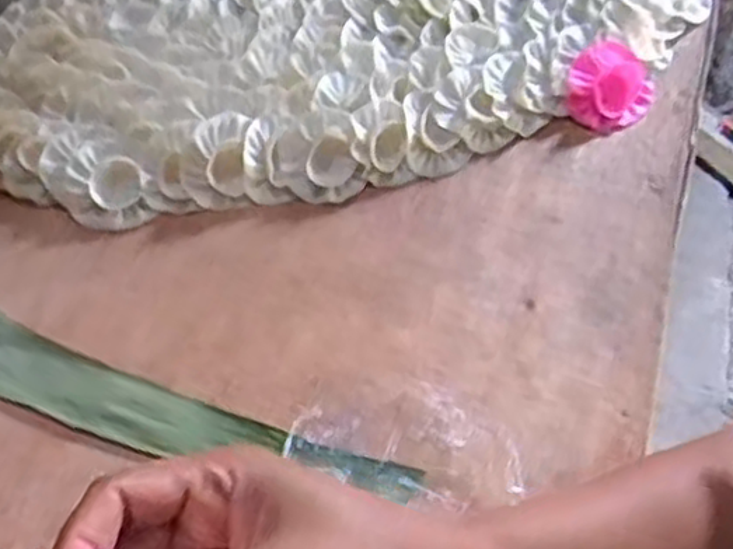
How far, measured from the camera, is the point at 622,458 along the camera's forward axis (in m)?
0.595

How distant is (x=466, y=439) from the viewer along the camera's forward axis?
0.594m

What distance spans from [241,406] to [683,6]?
1.752ft

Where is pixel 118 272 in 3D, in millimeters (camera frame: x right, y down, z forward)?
(-187, -1, 717)

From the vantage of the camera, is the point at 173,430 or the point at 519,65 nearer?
the point at 173,430

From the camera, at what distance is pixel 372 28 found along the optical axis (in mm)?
826

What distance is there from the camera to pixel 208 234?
2.394 ft

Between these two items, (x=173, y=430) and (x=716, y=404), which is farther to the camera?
(x=716, y=404)

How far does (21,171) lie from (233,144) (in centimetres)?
17.7

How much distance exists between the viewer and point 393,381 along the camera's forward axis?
0.636 m

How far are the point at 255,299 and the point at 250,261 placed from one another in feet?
0.124

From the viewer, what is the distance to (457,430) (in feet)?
1.963

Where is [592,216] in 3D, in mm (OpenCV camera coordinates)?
(173, -44, 706)

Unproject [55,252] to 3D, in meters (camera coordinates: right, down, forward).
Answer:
(-0.244, -0.017, 0.748)

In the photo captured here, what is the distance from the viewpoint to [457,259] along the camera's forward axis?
0.707m

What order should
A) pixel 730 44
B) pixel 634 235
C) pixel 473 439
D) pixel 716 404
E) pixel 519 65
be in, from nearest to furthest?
pixel 473 439 < pixel 634 235 < pixel 519 65 < pixel 716 404 < pixel 730 44

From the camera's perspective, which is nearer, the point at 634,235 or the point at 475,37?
the point at 634,235

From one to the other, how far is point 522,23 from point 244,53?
0.790 ft

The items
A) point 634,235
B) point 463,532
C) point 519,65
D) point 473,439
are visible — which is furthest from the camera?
point 519,65

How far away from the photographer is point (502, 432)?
599 millimetres

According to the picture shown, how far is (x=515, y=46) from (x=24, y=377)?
1.550 ft

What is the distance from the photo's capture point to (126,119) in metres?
0.773

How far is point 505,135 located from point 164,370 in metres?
0.331
